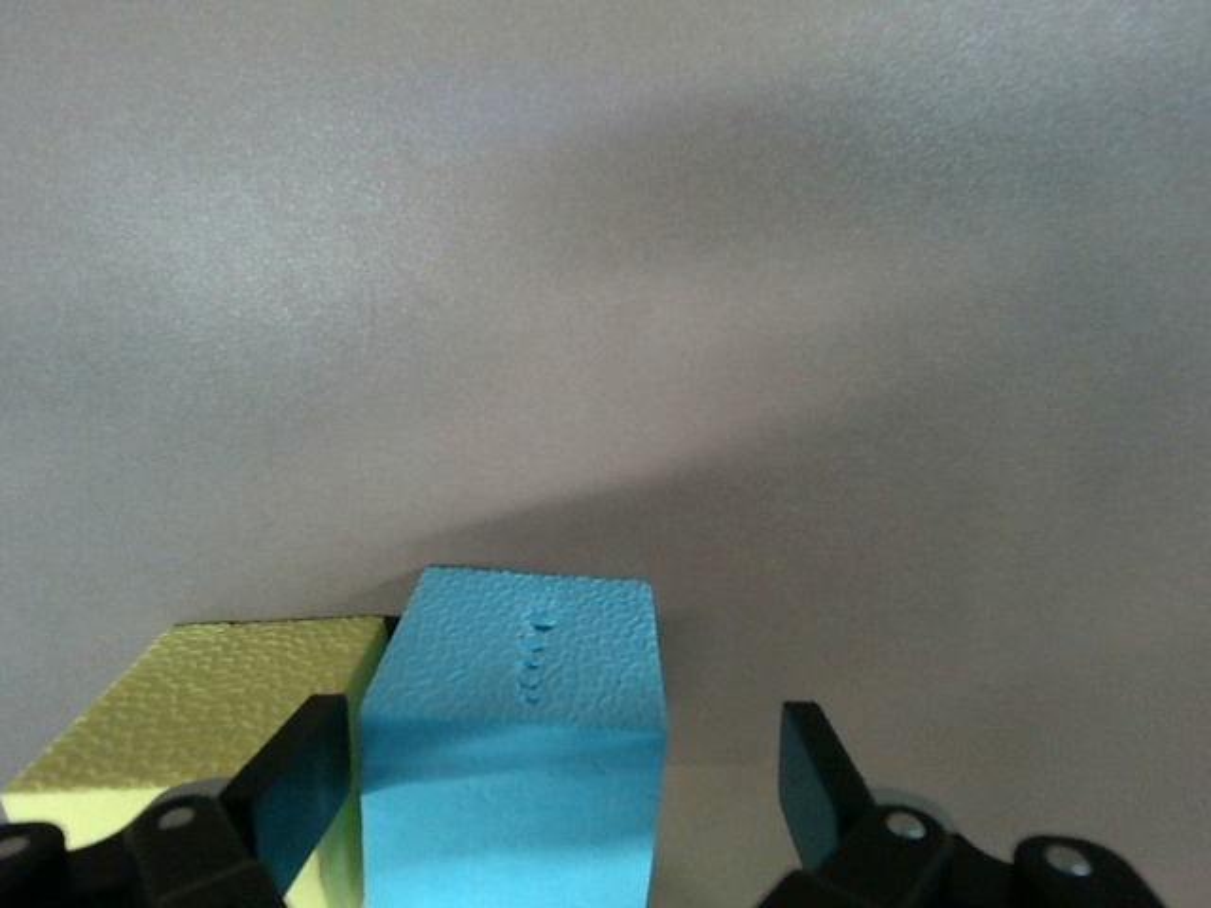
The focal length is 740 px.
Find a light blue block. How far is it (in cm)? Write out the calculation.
Position in the image: (515, 704)
Edges: (362, 737), (665, 737)
Apparent size = 665 - 362 = 303 px
Physical size ≈ 5.8 cm
Distance from the camera = focal length * physical size / apparent size = 740 * 5.8 / 303 = 14.2 cm
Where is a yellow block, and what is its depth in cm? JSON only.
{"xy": [209, 695], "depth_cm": 17.1}
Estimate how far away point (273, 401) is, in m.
0.178
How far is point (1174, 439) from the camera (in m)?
0.181
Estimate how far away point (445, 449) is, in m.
0.182
